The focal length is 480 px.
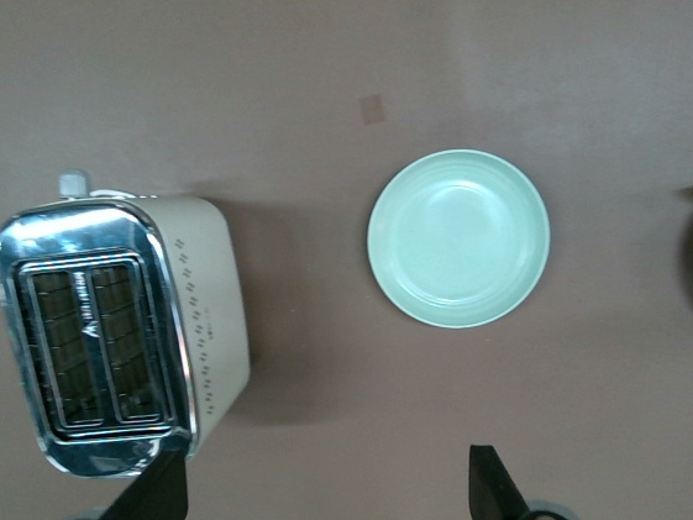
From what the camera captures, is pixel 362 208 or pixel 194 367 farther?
pixel 362 208

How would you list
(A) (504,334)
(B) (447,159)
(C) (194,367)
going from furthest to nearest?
(A) (504,334) > (B) (447,159) > (C) (194,367)

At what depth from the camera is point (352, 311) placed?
576 millimetres

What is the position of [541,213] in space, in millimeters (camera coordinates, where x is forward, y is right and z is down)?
(522, 215, -52)

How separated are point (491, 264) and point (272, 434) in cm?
34.6

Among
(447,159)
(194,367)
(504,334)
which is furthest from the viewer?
(504,334)

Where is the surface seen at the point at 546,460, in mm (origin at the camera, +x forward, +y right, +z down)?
(582, 251, 252)

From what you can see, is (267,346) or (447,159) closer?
(447,159)

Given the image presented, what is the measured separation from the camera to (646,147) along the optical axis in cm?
52.0

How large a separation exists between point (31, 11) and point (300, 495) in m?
0.662

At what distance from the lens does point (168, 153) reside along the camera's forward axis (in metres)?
0.566

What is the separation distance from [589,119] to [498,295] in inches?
8.60

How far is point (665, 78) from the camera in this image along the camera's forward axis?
0.509 meters

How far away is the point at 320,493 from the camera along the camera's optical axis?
61.5 centimetres

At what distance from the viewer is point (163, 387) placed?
414mm

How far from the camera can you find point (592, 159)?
0.527 metres

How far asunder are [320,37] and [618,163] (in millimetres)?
358

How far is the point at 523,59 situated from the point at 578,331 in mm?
316

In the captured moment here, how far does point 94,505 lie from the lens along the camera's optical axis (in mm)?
647

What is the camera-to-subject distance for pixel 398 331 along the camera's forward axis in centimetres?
57.4

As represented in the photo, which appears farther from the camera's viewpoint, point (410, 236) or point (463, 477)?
point (463, 477)

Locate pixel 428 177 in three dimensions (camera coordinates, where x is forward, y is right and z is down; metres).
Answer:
(0.535, 0.091, -0.092)

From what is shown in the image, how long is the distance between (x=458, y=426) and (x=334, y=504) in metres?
0.196
